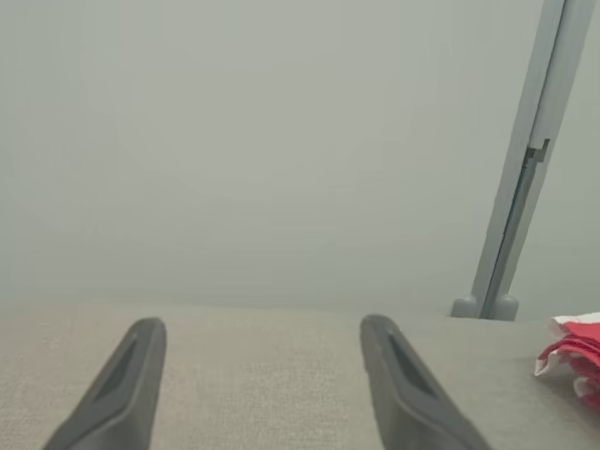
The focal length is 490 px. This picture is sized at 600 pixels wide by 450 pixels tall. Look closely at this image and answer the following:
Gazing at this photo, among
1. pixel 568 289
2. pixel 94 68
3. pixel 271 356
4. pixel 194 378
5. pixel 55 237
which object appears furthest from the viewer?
pixel 568 289

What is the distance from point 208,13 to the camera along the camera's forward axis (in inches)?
27.41

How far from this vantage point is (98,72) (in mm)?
704

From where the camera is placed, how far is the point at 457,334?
44.3 cm

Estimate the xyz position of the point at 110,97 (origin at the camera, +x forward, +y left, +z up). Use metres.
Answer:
(0.715, 0.272, 0.181)

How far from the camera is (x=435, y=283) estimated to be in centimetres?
83.2

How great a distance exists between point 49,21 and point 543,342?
0.72 meters

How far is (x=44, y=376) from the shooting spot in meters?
0.33

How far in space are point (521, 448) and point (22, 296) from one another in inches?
31.09

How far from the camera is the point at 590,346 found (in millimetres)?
330

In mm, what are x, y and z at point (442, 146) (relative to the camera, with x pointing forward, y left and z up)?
(765, -209, 114)

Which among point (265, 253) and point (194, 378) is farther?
point (265, 253)

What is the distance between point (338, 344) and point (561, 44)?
1.917 feet

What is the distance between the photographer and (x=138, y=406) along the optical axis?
77 millimetres

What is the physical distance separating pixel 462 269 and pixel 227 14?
1.733 feet

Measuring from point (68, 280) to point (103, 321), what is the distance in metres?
0.42

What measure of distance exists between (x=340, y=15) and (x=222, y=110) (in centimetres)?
20.4

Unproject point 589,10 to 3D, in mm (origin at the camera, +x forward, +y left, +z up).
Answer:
(724, -393, 290)

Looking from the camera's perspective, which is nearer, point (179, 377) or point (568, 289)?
point (179, 377)

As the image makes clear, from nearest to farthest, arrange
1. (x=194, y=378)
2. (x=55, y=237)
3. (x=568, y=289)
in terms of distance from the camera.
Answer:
(x=194, y=378)
(x=55, y=237)
(x=568, y=289)

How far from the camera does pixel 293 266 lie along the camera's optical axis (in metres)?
0.81

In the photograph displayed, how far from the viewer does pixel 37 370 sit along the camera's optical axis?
0.34 metres

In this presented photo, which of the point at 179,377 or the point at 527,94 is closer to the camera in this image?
the point at 179,377
